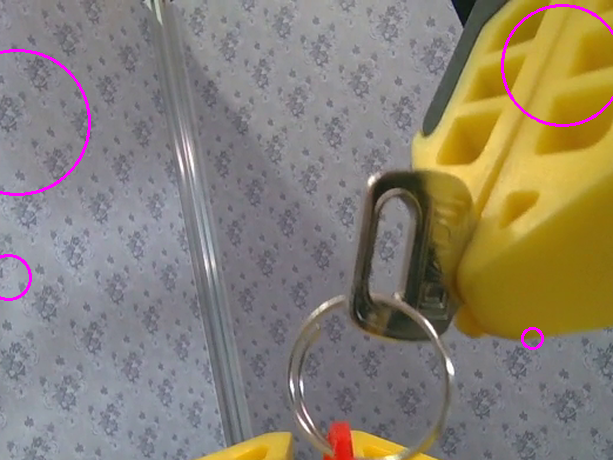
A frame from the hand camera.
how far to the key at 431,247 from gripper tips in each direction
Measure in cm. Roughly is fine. right by 2; up by 5; back by 1
